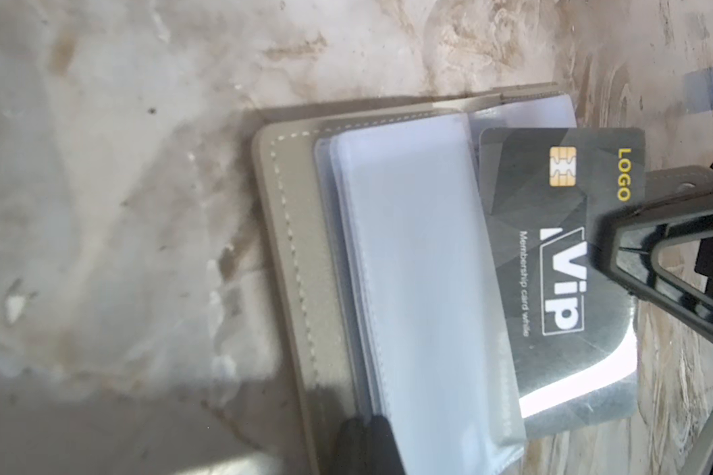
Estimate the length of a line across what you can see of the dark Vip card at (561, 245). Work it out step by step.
Real size ≈ 8.4 cm
Edges: (561, 129), (561, 430)
Apparent size = 430 − 129 = 301 px
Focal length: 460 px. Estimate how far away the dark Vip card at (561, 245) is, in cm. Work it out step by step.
Distance from the camera = focal length × real size / apparent size = 460 × 8.4 / 301 = 12.8 cm
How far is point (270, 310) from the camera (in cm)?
9.4
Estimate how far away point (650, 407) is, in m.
0.238
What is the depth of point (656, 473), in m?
0.235
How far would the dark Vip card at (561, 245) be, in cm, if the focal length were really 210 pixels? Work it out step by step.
Distance from the camera = focal length × real size / apparent size = 210 × 8.4 / 301 = 5.9 cm
